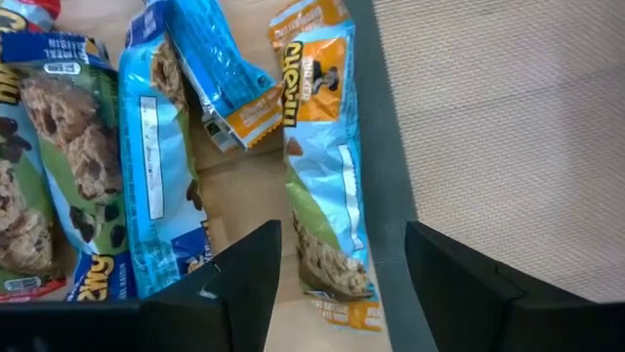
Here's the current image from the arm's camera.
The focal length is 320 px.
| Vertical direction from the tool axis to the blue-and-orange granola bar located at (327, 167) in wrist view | up |
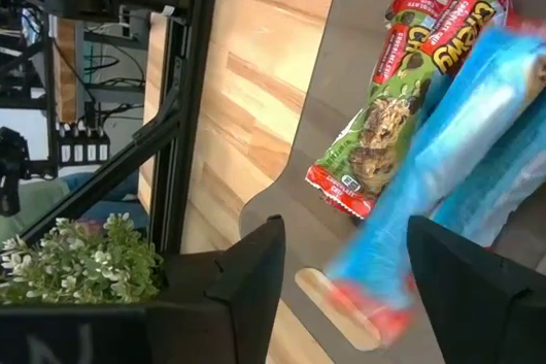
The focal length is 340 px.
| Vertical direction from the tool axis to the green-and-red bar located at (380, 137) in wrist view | up |
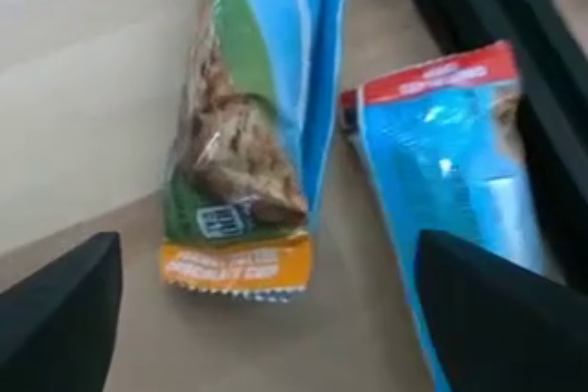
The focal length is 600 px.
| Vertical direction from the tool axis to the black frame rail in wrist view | up |
